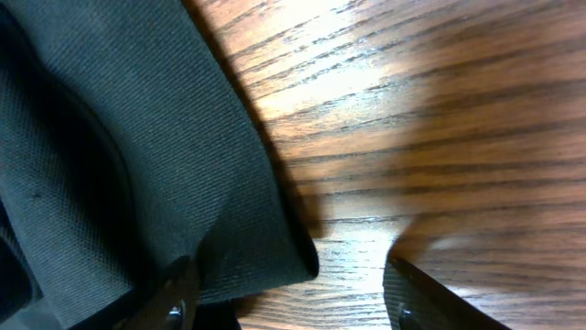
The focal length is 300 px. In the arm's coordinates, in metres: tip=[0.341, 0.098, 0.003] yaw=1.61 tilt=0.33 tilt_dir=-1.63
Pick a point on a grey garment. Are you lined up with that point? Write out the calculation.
Grey garment: at (123, 49)
Spot straight below the gripper: (289, 272)
Offset right in the image ≈ -0.050 m
Offset up in the image ≈ 0.066 m
Image right, in the arm's axes = (cos(yaw), sin(yaw)) = (cos(1.61), sin(1.61)) = (-0.039, 0.999)
Image up, in the arm's axes = (-sin(yaw), cos(yaw)) = (-0.999, -0.039)
Move = offset right · image right + offset up · image up = -0.050 · (-0.039, 0.999) + 0.066 · (-0.999, -0.039) = (-0.064, -0.053) m
New position = tip + move = (0.341, 0.098) + (-0.064, -0.053) = (0.277, 0.045) m
Distance to move = √((-0.064)² + (-0.053)²) = 0.083 m
Lined up (within 0.02 m)? 0.083 ≥ 0.02, so no
